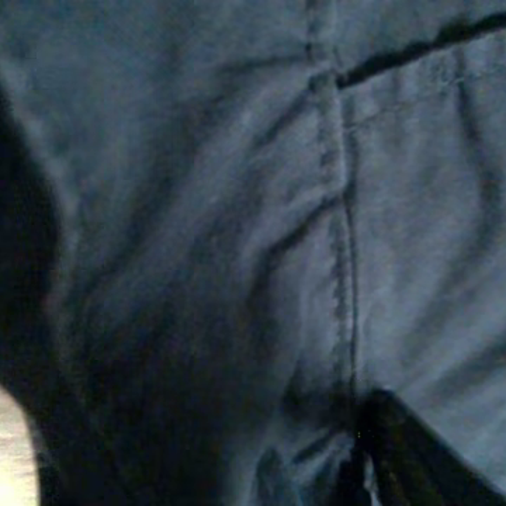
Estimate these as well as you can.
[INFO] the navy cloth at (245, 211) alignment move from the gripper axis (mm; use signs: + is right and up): (-8, 38)
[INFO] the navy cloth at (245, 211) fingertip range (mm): 43
